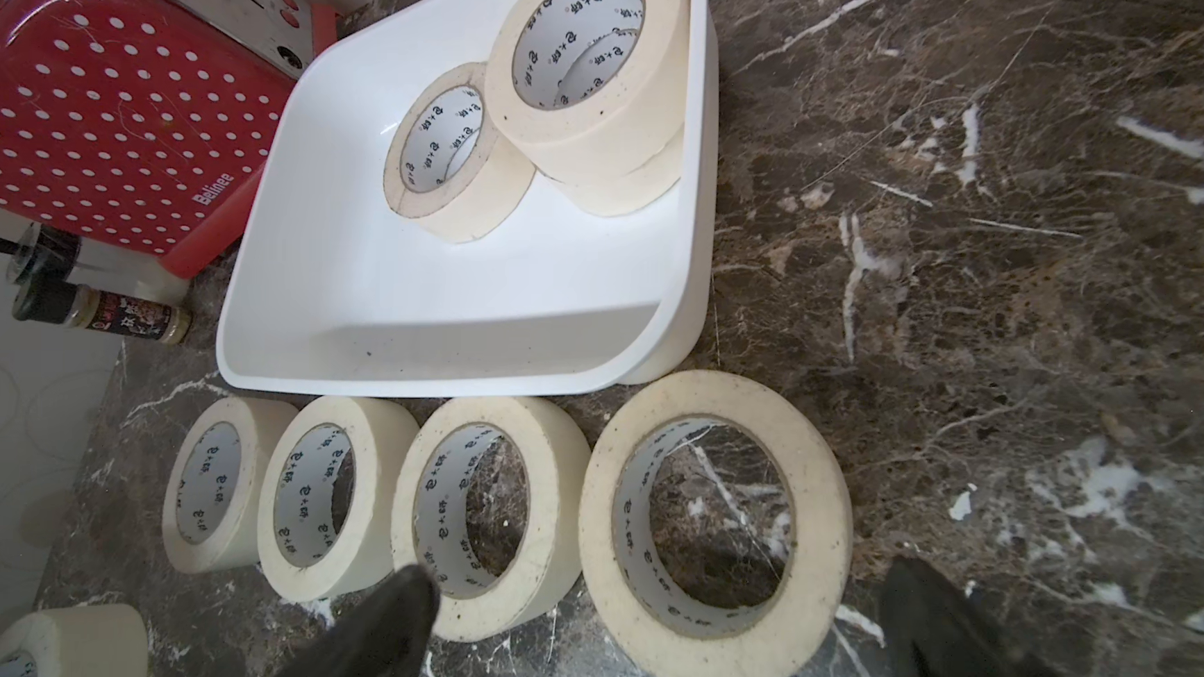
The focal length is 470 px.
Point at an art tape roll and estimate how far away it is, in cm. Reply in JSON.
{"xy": [717, 653], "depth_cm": 17.7}
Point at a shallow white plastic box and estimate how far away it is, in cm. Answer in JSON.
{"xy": [564, 306], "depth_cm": 29.2}
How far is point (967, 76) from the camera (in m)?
0.229
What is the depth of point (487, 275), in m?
0.328
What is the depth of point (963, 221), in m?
0.214
